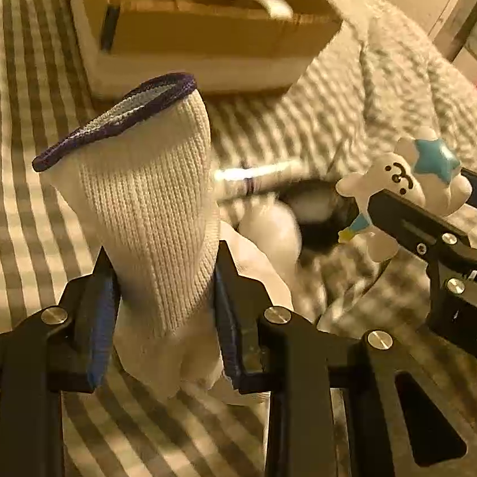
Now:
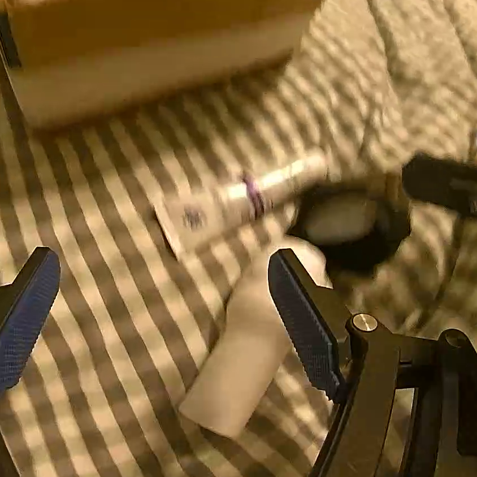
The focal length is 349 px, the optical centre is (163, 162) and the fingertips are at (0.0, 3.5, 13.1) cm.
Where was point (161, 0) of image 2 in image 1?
[215, 27]
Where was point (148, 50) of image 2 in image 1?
[196, 59]
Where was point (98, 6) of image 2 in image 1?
[171, 21]
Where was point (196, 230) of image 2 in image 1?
[209, 193]
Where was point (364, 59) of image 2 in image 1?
[346, 100]
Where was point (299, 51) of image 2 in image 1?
[296, 86]
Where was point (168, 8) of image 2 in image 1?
[217, 33]
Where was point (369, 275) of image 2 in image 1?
[326, 251]
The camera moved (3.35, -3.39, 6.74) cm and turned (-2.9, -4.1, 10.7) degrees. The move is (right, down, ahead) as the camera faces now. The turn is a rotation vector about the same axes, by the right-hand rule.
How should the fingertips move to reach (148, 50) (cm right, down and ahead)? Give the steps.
Same point in image 1: (196, 59)
Lens distortion: small
Corrected for the turn = (196, 59) rotated by (2.9, 4.1, -10.7) degrees = (200, 32)
Shift in x = 200 - 148 = 52 px
Pixels from centre = 200 - 163 = 37 px
Depth = (focal length · move right - pixels from centre · move ahead) / shift = (349 · 3.35 - 37 · 6.74) / 52 = (1169.15 - 249.38) / 52 = 919.77 / 52 = 17.7 cm
Right of the camera ≈ -0.8 cm
Down from the camera ≈ -5.9 cm
From the fingertips = (right, down, depth) - fingertips = (-0.8, -5.9, 17.7) - (0.0, 3.5, 13.1) = (-0.8, -9.4, 4.6) cm
If I closed now, would that point be between the fingertips? no
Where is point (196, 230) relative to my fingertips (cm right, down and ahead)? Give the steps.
Same point in image 1: (209, 193)
Lens distortion: small
Corrected for the turn = (209, 193) rotated by (2.9, 4.1, -10.7) degrees = (238, 164)
Shift in y = 164 - 230 = -66 px
Pixels from centre = 164 - 162 = 2 px
Depth = (focal length · move down - pixels from centre · move ahead) / shift = (349 · (-3.39) - 2 · 6.74) / (-66) = (-1183.11 - 13.48) / (-66) = -1196.59 / (-66) = 18.1 cm
Right of the camera = (x - centre x) · depth / focal length = (196 - 163) · 18.1 / 349 = 1.7 cm
Down from the camera = (y - centre y) · depth / focal length = (230 - 162) · 18.1 / 349 = 3.5 cm
From the fingertips = (right, down, depth) - fingertips = (1.7, 3.5, 18.1) - (0.0, 3.5, 13.1) = (1.7, 0.0, 5.0) cm
If I closed now, would that point be between the fingertips? no
